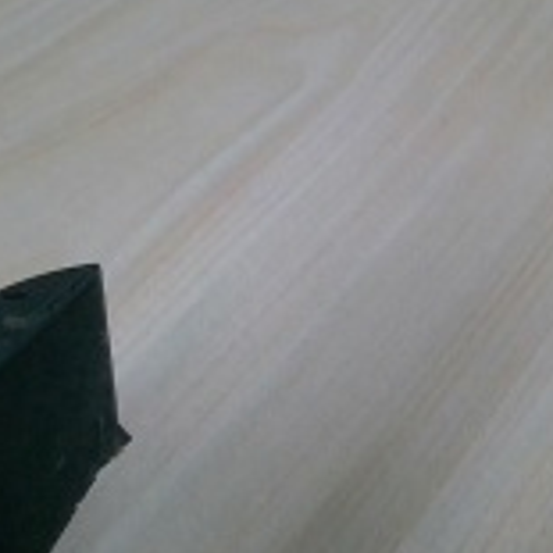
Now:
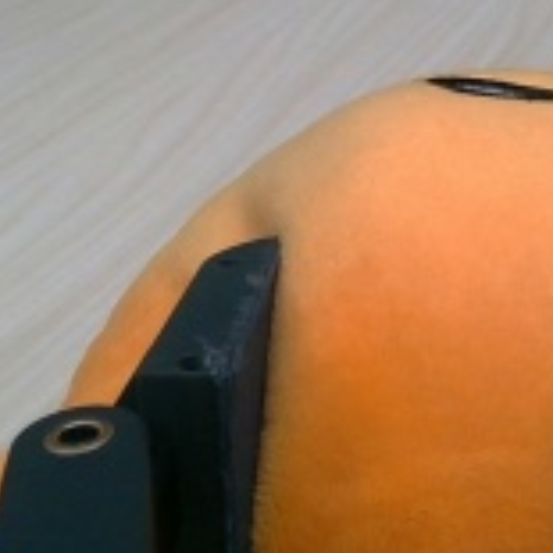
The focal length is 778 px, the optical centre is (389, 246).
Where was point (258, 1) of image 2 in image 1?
out of view
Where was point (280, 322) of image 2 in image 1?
moved
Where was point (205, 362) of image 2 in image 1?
on the gripper
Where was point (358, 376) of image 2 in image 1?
out of view
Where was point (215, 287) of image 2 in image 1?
on the gripper
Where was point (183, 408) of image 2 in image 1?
on the gripper
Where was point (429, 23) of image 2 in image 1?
out of view
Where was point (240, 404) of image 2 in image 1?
on the gripper
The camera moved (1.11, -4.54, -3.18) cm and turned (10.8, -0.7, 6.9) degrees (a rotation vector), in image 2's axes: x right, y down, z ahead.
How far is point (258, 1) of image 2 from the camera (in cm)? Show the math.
In image 1: out of view, so can't triangulate
Depth by eye ~ 43.0 cm
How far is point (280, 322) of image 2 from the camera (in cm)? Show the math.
In image 1: it moved, so can't triangulate
Depth by eye ~ 8.9 cm
